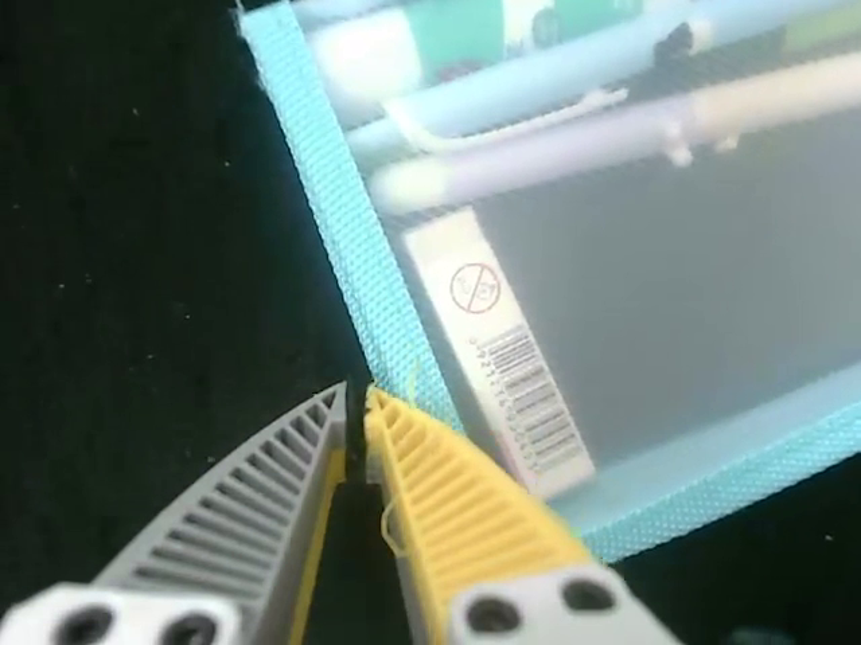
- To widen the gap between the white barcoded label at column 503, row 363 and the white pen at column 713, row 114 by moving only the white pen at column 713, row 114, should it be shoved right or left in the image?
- right
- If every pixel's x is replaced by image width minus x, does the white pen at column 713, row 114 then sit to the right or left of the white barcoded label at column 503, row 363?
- left
